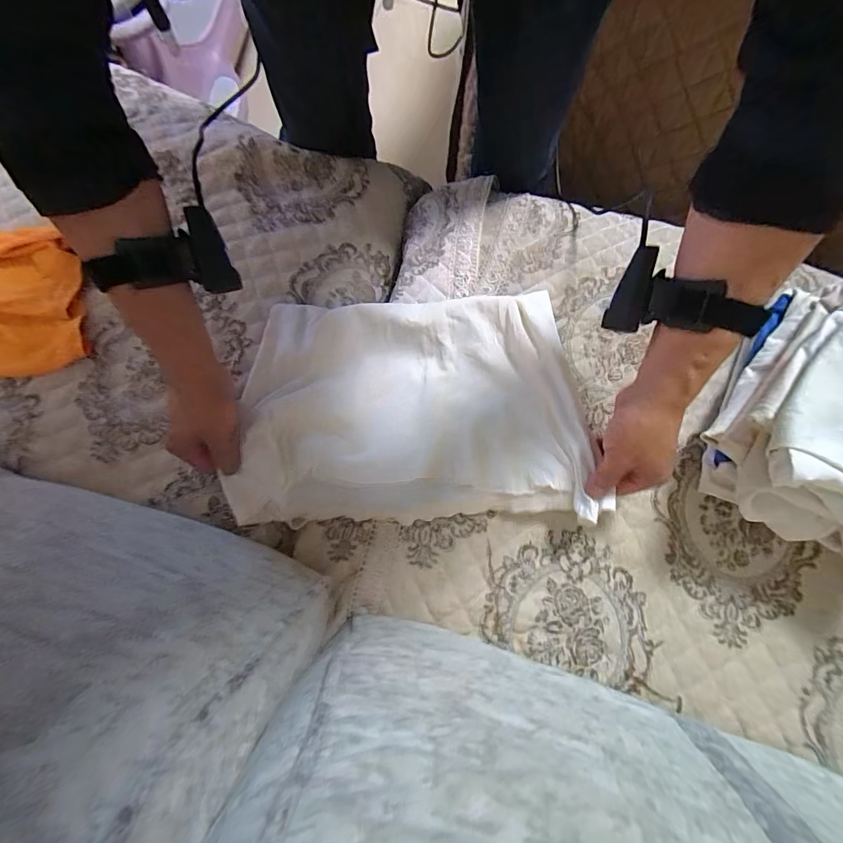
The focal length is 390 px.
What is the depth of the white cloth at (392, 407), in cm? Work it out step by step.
Edges: (225, 496), (614, 496)
True size ≈ 42.9 cm
Apparent size = 614 - 225 = 389 px
Depth = focal length · true size / apparent size = 390 · 42.9 / 389 = 43.0 cm
